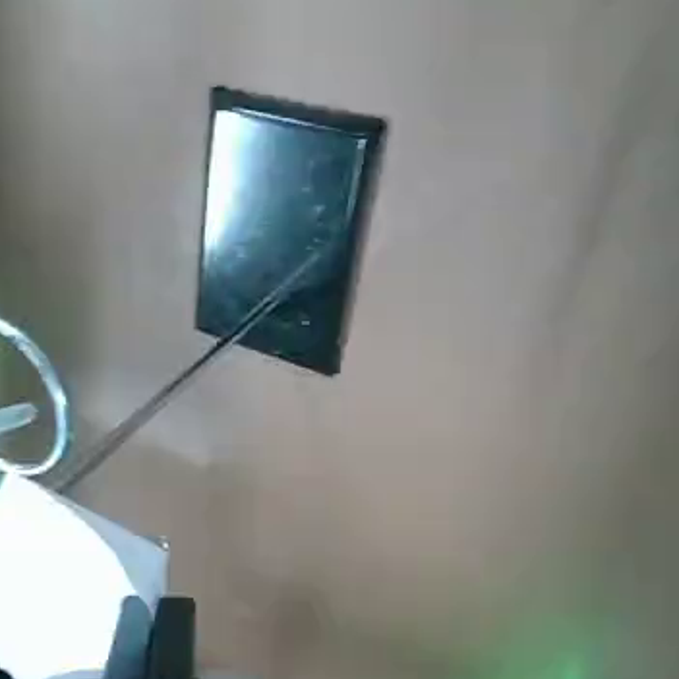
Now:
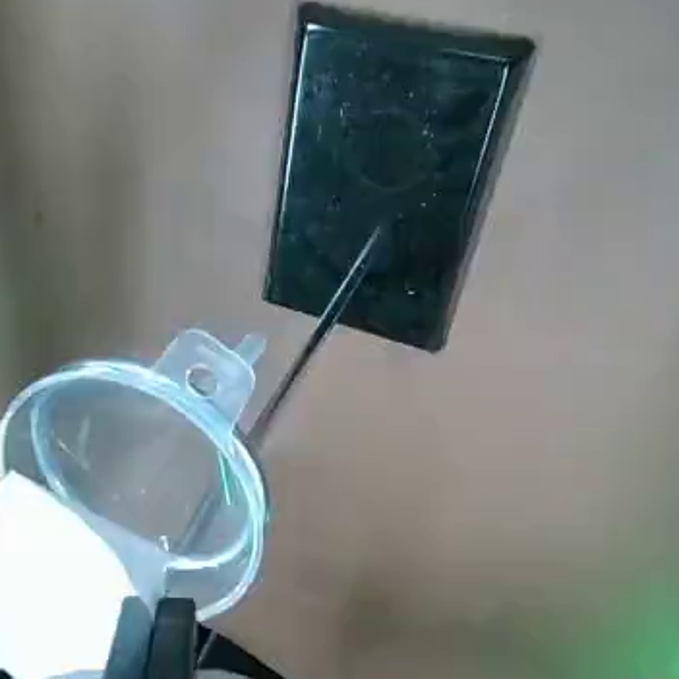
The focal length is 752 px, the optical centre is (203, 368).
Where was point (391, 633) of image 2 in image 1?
[318, 646]
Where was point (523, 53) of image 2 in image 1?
[376, 129]
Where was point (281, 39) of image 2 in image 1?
[199, 115]
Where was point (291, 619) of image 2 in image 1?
[232, 633]
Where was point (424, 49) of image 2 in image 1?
[301, 124]
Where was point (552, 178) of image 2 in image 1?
[410, 230]
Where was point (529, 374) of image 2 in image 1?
[409, 398]
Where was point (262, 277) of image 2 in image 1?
[192, 309]
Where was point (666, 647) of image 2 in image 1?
[549, 660]
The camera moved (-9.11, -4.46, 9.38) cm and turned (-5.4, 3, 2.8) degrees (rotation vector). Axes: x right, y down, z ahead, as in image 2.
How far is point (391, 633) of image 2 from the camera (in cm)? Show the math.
In image 1: (318, 646)
Lens distortion: small
Without the rotation = (318, 646) rotated by (5.4, -3, -2.8) degrees = (286, 562)
Disparity in x = 286 - 391 = -105 px
Pixels from centre = 286 - 203 = 83 px
Depth = (focal length * move right - pixels from centre * move ahead) / disparity = (752 * (-9.11) - 83 * 9.38) / (-105) = (-6850.72 - 778.54) / (-105) = -7629.26 / (-105) = 72.7 cm
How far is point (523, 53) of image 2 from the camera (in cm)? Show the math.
In image 1: (376, 129)
Lens distortion: small
Without the rotation = (376, 129) rotated by (5.4, -3, -2.8) degrees = (327, 44)
Disparity in x = 327 - 523 = -196 px
Pixels from centre = 327 - 203 = 124 px
Depth = (focal length * move right - pixels from centre * move ahead) / disparity = (752 * (-9.11) - 124 * 9.38) / (-196) = (-6850.72 - 1163.12) / (-196) = -8013.84 / (-196) = 40.9 cm
